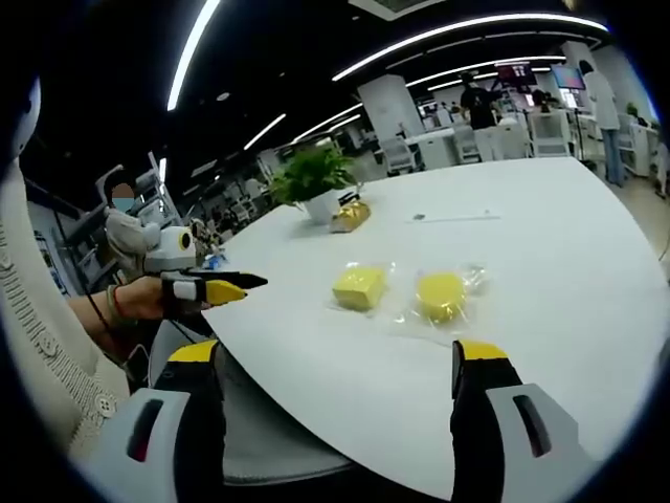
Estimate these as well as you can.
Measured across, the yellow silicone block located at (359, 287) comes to ten centimetres.
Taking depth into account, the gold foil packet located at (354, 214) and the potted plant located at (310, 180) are twenty-five centimetres apart.
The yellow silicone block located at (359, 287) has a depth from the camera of forty centimetres.
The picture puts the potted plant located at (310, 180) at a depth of eighty-seven centimetres.
